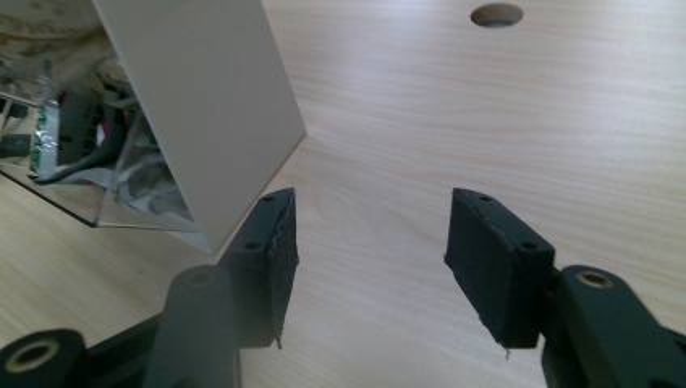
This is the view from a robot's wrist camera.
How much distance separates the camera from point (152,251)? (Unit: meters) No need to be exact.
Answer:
0.25
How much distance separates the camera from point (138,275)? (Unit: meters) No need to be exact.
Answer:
0.24
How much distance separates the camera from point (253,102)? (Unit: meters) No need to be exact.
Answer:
0.23
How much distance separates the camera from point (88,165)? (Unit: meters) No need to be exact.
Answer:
0.22
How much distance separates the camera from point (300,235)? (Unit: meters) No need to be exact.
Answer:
0.24
